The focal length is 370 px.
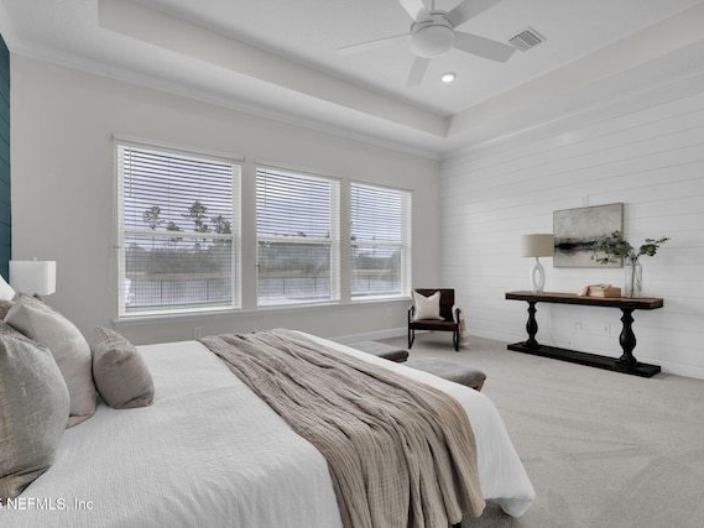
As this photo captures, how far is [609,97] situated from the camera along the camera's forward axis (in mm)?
4089

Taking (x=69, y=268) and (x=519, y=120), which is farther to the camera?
(x=519, y=120)

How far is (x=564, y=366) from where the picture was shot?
13.2 ft

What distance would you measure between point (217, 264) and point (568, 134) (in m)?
4.51

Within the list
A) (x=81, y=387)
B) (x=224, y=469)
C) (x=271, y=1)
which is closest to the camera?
(x=224, y=469)

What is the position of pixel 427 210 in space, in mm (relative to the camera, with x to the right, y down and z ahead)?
(1235, -869, 6041)

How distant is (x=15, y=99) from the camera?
3083 millimetres

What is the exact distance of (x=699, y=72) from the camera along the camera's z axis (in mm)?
3543

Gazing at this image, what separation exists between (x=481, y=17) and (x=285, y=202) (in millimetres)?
2740

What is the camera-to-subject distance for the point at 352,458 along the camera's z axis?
112 cm

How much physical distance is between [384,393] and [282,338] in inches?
47.2

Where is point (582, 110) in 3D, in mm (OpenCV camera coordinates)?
(2738, -1824, 4390)

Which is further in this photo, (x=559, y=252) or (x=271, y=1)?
(x=559, y=252)

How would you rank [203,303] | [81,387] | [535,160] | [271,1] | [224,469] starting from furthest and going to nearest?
1. [535,160]
2. [203,303]
3. [271,1]
4. [81,387]
5. [224,469]

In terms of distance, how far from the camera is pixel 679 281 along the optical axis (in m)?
3.73

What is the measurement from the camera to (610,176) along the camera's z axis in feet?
13.9

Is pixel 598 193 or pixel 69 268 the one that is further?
pixel 598 193

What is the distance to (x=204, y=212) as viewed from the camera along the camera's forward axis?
13.0 feet

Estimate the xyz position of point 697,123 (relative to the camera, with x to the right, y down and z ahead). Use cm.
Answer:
(340, -139, 363)

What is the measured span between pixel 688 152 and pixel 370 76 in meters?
3.34

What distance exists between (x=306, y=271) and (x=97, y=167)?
7.95ft

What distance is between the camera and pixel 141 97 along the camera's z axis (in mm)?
3600

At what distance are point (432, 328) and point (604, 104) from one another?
3272mm
